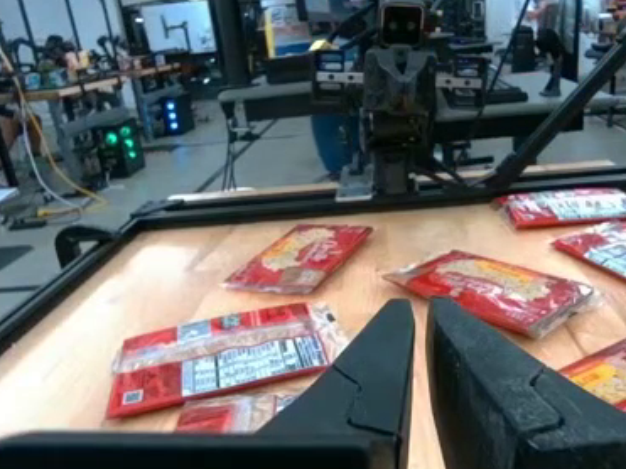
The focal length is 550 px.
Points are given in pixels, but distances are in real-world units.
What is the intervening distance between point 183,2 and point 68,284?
17.117ft

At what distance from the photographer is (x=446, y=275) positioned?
52.8 centimetres

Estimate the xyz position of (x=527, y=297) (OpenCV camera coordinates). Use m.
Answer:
(0.186, 0.055, 0.457)

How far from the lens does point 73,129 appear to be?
5.173 meters

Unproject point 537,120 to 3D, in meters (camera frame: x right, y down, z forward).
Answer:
(0.454, -0.231, 1.063)

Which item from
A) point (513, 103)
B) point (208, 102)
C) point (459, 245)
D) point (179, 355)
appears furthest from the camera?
point (208, 102)

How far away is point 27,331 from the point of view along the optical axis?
1.853 ft

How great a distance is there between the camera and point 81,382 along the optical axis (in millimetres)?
464

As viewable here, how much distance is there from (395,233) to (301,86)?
0.557 m

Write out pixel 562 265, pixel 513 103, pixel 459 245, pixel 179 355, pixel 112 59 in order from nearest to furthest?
1. pixel 179 355
2. pixel 562 265
3. pixel 459 245
4. pixel 513 103
5. pixel 112 59

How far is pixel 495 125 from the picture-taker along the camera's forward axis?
1088 mm

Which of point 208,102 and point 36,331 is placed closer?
point 36,331

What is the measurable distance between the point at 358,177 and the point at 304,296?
0.341 meters

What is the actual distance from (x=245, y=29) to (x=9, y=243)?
3347 mm

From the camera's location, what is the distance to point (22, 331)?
56.0 cm

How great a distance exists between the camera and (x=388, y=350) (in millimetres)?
81

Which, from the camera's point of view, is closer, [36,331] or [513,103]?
[36,331]

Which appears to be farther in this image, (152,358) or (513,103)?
(513,103)

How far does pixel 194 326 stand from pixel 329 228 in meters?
0.248

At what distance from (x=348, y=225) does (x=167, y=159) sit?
5.174 metres

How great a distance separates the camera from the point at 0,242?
3.957 metres

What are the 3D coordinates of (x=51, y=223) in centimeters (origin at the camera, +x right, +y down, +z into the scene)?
(-190.3, -8.0, 421.8)

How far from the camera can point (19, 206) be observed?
4537mm
